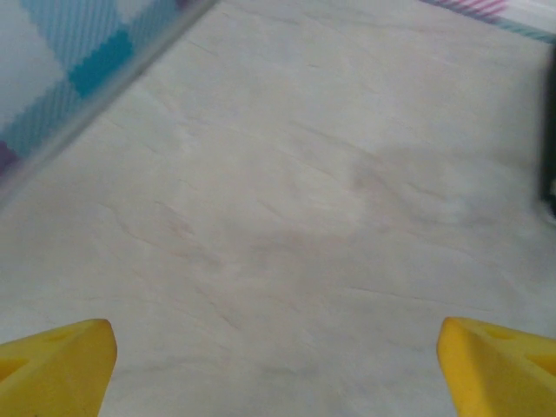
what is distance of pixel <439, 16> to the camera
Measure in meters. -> 0.366 meters
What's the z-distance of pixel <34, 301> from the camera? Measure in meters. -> 0.223 meters
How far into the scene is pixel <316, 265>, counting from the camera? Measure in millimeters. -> 237 millimeters
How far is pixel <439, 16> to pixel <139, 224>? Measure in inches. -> 14.7 inches
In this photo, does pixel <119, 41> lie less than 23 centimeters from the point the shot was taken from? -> no
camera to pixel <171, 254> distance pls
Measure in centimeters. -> 23.9 centimeters
